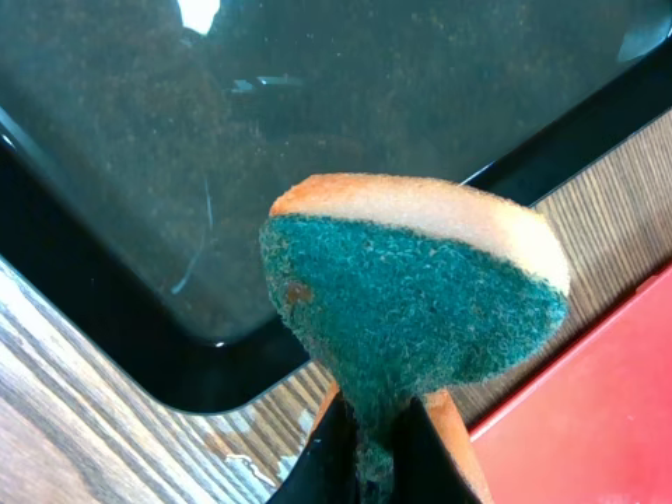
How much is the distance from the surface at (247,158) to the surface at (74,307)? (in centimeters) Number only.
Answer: 7.8
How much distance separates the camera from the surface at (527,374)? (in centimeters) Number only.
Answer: 23.0
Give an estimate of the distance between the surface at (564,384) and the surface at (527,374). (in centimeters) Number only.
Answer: 2.4
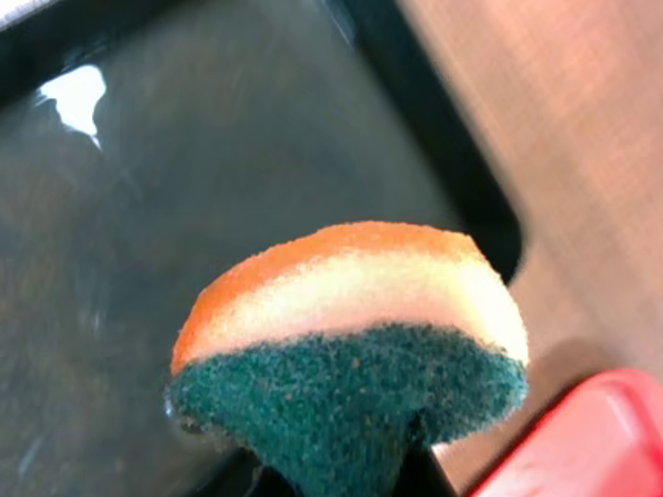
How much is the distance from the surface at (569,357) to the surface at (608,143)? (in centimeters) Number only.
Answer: 13.1
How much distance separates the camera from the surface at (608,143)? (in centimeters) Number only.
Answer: 28.9
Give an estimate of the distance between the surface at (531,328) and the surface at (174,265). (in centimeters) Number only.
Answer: 19.7
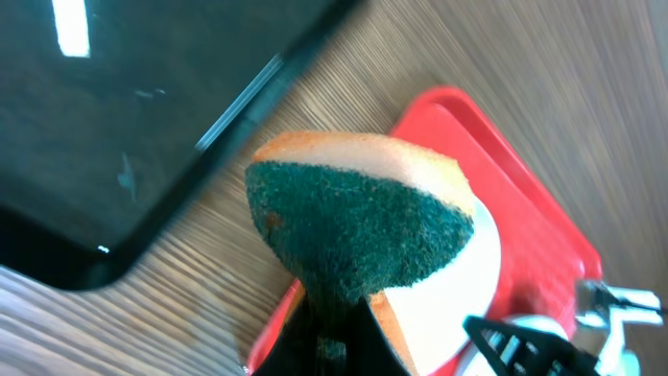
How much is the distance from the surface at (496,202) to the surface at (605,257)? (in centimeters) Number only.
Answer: 26.9
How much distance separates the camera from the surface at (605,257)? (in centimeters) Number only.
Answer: 47.6
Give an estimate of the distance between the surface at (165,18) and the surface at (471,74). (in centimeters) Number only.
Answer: 24.3
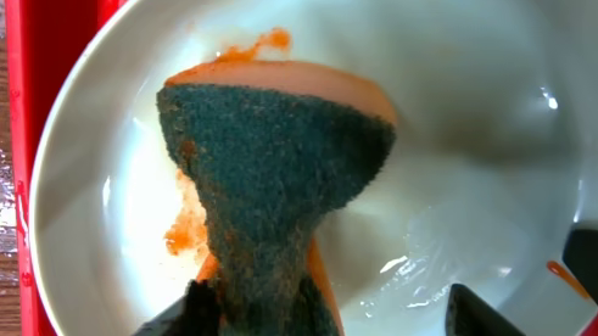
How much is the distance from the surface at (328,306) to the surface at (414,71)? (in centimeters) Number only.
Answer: 7.2
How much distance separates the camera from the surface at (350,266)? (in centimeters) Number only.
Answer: 14.2
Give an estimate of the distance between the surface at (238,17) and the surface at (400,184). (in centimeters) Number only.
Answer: 7.2
